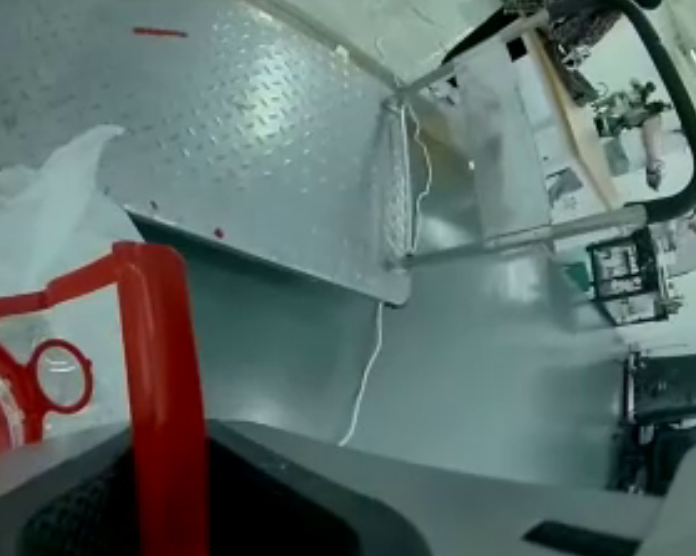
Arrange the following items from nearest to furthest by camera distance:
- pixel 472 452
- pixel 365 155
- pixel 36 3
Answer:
pixel 36 3 < pixel 365 155 < pixel 472 452

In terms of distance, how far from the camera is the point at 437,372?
4.408 feet

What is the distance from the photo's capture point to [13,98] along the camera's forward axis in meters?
0.376

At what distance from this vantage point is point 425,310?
1.340m

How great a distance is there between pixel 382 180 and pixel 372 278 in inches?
10.06

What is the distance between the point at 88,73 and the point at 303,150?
0.465 meters

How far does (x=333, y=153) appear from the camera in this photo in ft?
2.826

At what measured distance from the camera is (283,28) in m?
0.839

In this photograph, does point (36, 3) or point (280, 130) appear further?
point (280, 130)

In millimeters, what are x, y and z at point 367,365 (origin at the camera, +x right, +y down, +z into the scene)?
(61, 239, 1100)

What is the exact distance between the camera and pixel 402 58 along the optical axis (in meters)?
2.301

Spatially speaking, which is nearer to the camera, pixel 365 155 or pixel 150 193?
pixel 150 193

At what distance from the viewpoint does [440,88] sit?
2520 mm

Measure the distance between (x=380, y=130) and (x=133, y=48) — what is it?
66.3cm

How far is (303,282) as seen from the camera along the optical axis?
0.970 metres

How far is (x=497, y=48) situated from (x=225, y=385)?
98.4 centimetres

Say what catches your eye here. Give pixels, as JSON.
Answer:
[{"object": "red carry handle", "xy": [153, 430]}]

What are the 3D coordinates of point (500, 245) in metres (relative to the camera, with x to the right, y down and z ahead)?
(0.296, -0.058, 0.782)
